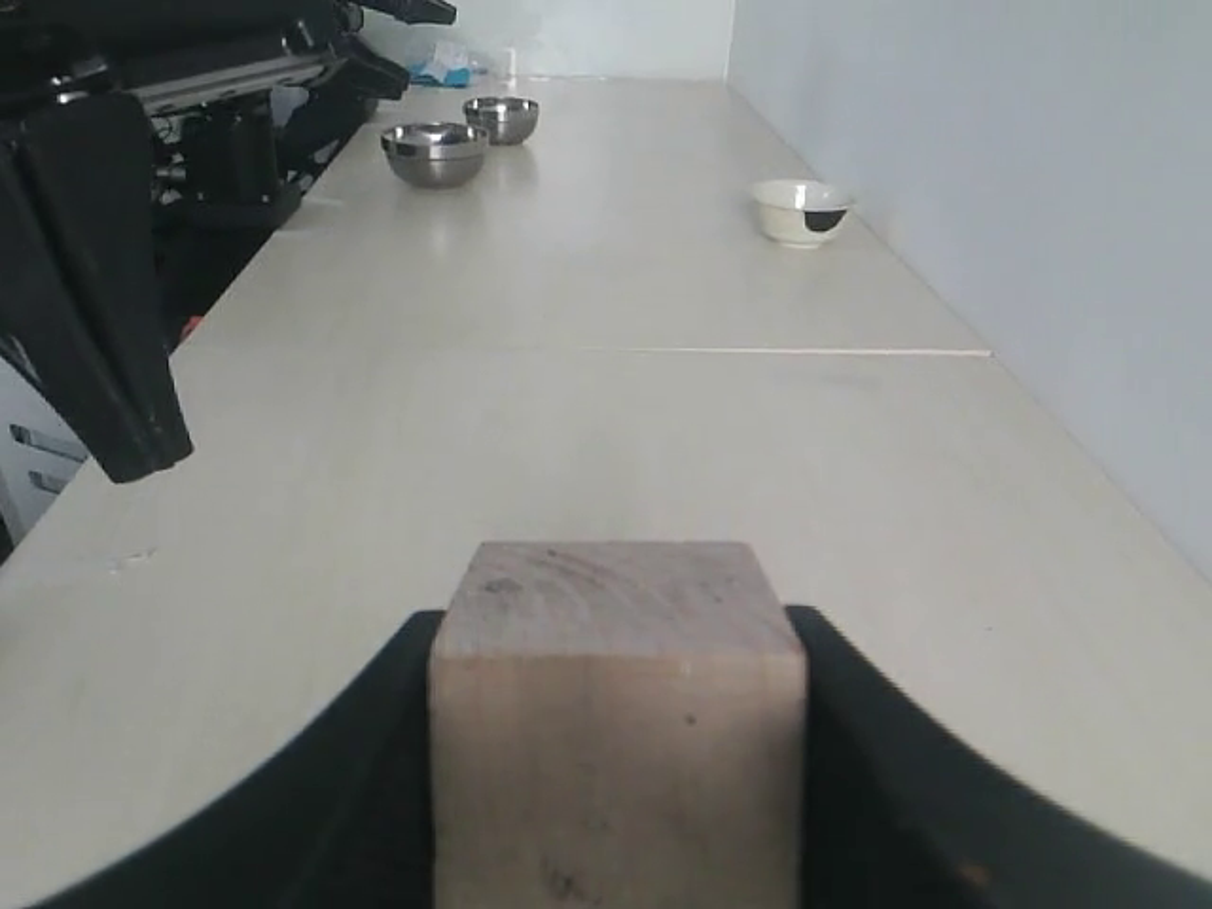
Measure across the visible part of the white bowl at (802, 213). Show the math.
Actual size ≈ 10.1 cm
Opposite edges: (758, 213), (847, 213)
Size in the image = 847 − 758 = 89 px
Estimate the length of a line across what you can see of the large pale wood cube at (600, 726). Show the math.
Actual size ≈ 3.8 cm
Opposite edges: (432, 726), (803, 726)
Size in the image = 803 − 432 = 371 px
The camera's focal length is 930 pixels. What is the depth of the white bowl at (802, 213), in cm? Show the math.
Depth = focal length × actual size / size in the image = 930 × 10.1 / 89 = 105.5 cm
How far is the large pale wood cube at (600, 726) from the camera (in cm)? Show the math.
Depth = focal length × actual size / size in the image = 930 × 3.8 / 371 = 9.5 cm
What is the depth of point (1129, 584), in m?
0.562
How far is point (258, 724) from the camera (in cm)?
44.8
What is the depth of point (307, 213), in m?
1.137
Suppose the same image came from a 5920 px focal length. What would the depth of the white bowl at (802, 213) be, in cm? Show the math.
Depth = focal length × actual size / size in the image = 5920 × 10.1 / 89 = 671.8 cm
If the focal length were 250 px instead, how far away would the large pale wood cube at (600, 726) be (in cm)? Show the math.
Depth = focal length × actual size / size in the image = 250 × 3.8 / 371 = 2.6 cm
